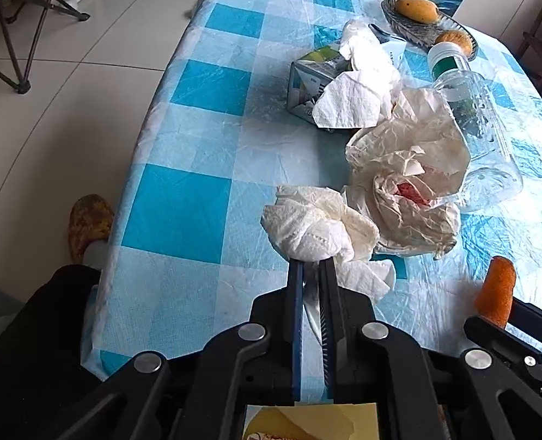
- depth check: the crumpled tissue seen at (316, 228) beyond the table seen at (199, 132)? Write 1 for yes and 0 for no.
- 0
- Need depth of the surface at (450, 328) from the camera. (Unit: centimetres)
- 17.7 centimetres
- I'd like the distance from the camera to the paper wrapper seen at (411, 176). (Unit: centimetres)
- 19.0 centimetres
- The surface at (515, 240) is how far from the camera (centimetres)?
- 22.2 centimetres
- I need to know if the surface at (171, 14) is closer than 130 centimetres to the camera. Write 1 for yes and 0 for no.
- 1
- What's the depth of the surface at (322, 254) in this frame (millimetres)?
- 119 millimetres
